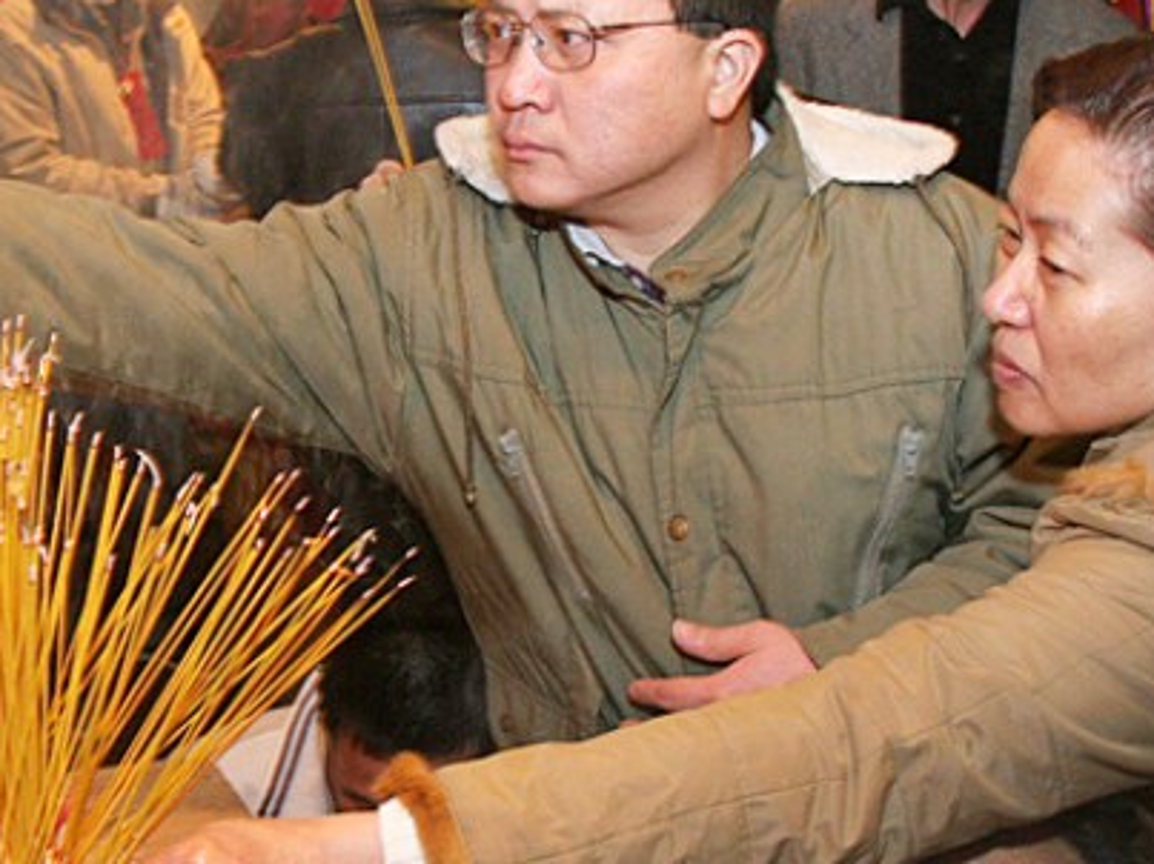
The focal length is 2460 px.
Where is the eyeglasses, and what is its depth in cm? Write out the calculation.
Pixel: (554, 35)
Opposite edges: (462, 41), (720, 30)
Size in the image = sqrt((720 - 462)^2 + (41 - 30)^2) = 258 px
Real size ≈ 16.2 cm
Distance from the camera = focal length * real size / size in the image = 2460 * 16.2 / 258 = 154.5 cm
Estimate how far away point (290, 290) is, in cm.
163.3
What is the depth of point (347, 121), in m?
2.09
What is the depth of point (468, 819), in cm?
121.6
